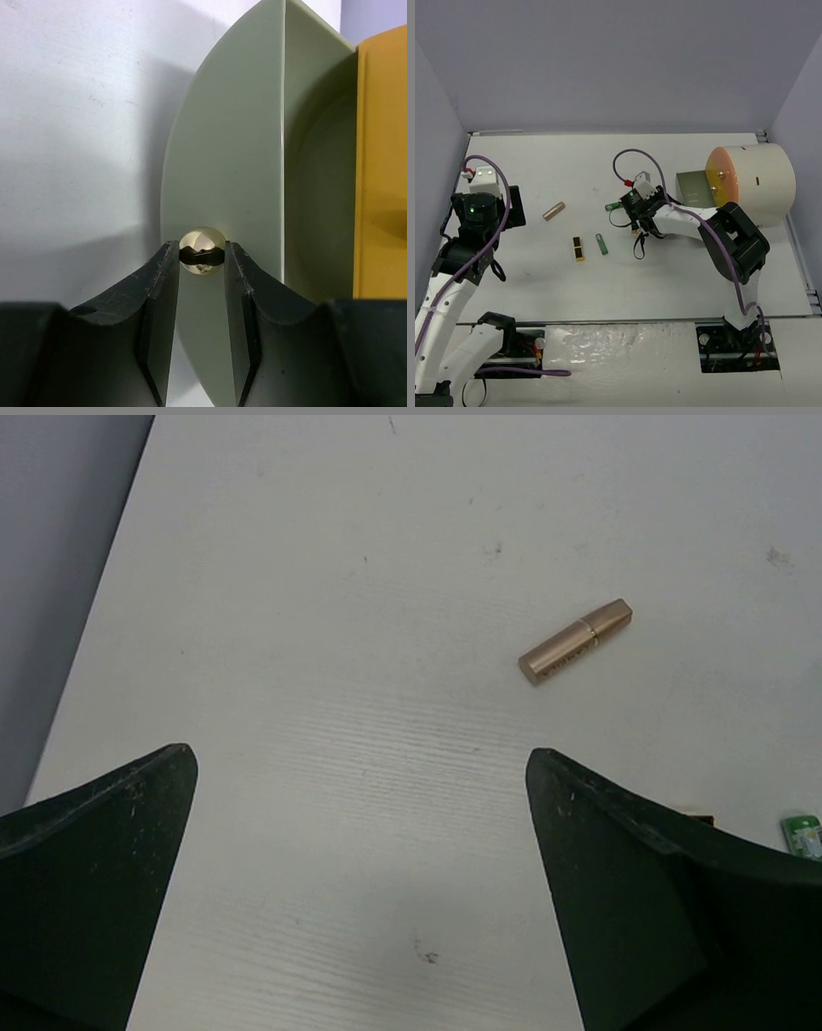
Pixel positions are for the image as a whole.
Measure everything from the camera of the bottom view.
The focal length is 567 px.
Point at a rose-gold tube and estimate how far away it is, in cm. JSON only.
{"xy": [574, 641], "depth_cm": 36.5}
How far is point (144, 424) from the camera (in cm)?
47.1
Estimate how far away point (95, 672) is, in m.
0.405
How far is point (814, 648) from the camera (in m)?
0.369
